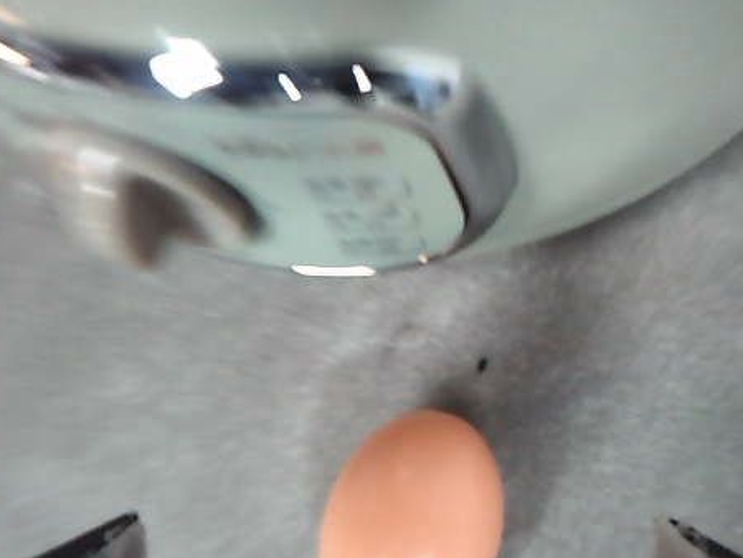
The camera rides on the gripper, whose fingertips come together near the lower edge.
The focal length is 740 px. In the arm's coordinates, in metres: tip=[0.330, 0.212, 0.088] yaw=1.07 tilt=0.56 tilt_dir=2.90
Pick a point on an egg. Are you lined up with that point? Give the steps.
Egg: pixel (410, 529)
Where the gripper would land: (438, 531)
Offset right in the image ≈ -0.007 m
Offset up in the image ≈ 0.000 m
Image right, in the arm's axes = (cos(yaw), sin(yaw)) = (cos(1.07), sin(1.07)) = (0.480, 0.877)
Image up, in the arm's axes = (-sin(yaw), cos(yaw)) = (-0.877, 0.480)
Move = offset right × image right + offset up × image up = -0.007 × (0.480, 0.877) + 0.000 × (-0.877, 0.480) = (-0.003, -0.006) m
New position = tip + move = (0.330, 0.212) + (-0.003, -0.006) = (0.327, 0.206) m
Distance to move = √((-0.003)² + (-0.006)²) = 0.007 m
Lined up (within 0.02 m)? 0.007 < 0.02, so yes
